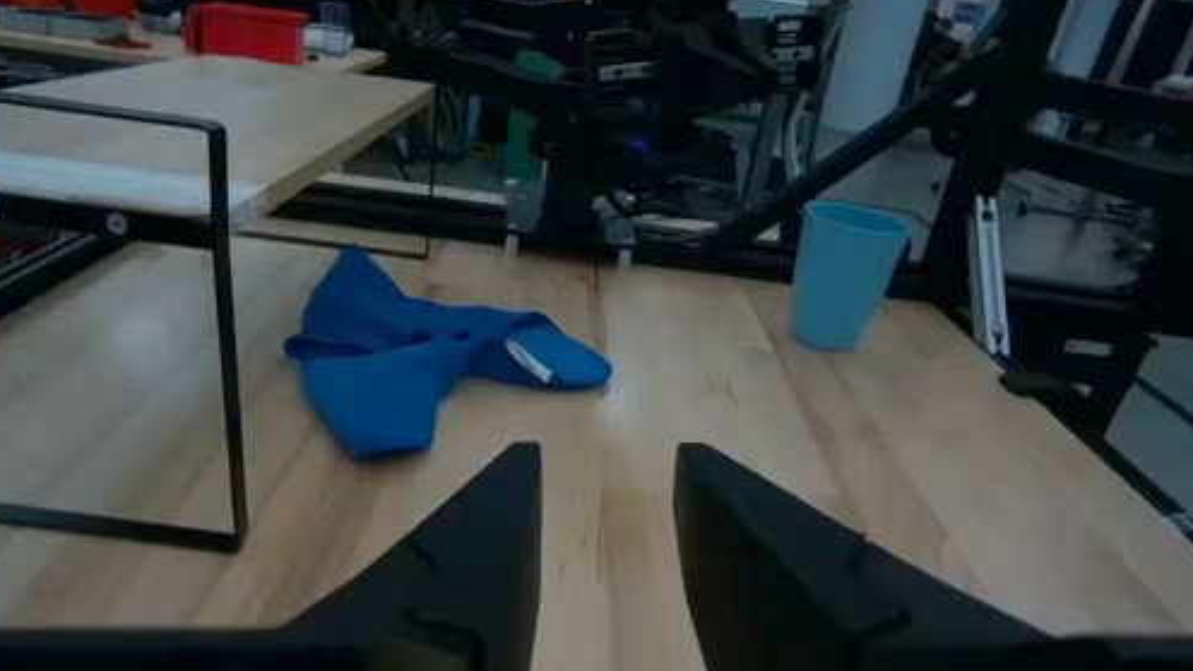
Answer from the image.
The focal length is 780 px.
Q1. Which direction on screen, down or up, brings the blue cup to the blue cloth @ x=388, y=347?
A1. down

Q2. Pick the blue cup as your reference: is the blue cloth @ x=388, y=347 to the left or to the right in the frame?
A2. left

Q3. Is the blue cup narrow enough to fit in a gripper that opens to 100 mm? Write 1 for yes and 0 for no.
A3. 1

